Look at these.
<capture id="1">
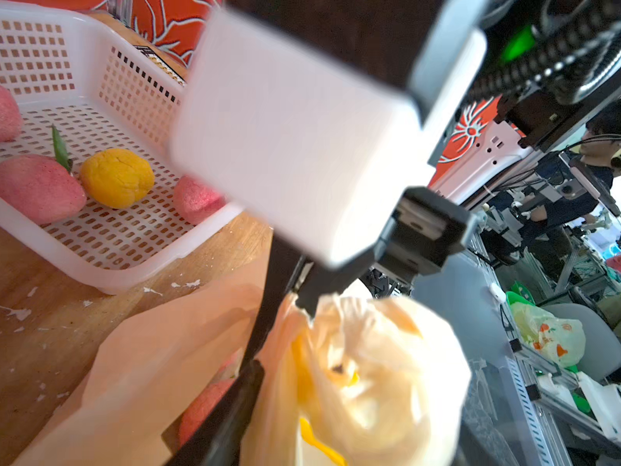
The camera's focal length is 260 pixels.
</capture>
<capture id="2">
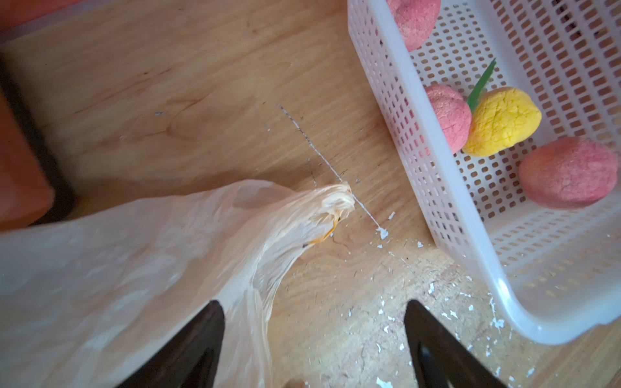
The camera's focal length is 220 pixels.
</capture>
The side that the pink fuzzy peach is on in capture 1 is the left.
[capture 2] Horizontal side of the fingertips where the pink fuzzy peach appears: right
